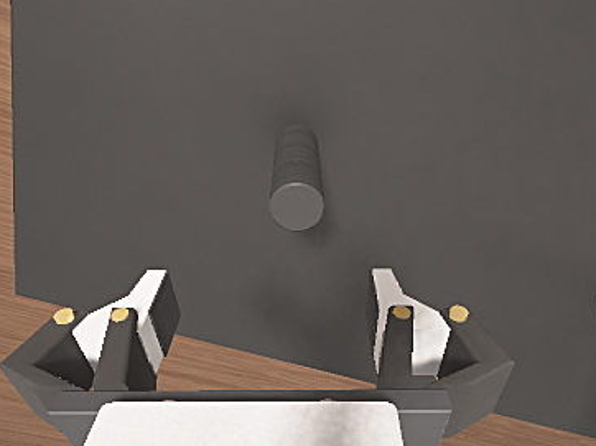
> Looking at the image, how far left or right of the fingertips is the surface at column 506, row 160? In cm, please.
That's 15.4 cm to the right.
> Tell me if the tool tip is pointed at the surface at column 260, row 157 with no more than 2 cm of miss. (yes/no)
No.
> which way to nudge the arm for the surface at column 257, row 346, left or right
Looks like left.
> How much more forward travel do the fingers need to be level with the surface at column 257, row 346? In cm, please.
About 17.9 cm, forward only.
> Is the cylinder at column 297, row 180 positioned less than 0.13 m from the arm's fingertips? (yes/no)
Yes.
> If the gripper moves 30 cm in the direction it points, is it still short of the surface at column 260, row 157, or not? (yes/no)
No.
